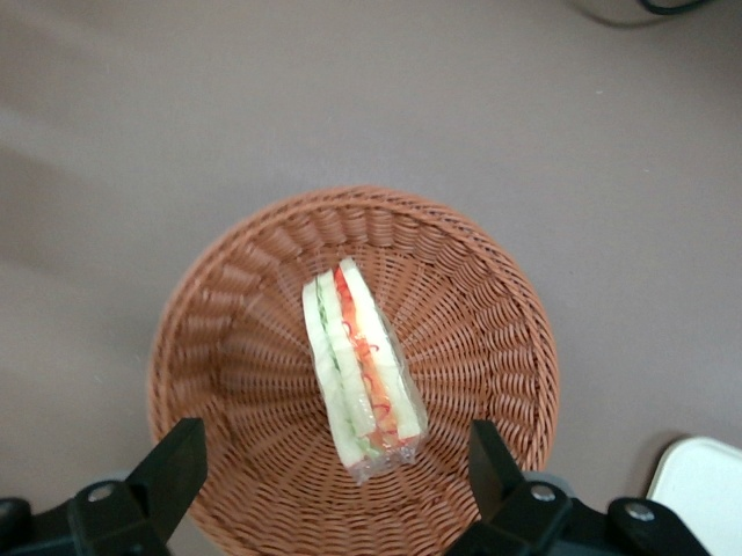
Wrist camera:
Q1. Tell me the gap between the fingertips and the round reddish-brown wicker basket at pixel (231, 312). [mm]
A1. 216 mm

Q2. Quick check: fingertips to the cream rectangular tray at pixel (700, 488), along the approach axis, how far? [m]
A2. 0.197 m

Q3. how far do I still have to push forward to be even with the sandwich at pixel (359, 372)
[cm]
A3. 10.4 cm

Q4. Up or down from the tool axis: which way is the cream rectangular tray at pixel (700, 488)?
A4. Down

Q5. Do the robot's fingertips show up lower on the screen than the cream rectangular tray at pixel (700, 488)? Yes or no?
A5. No

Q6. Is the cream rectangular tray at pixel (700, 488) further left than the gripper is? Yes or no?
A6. No

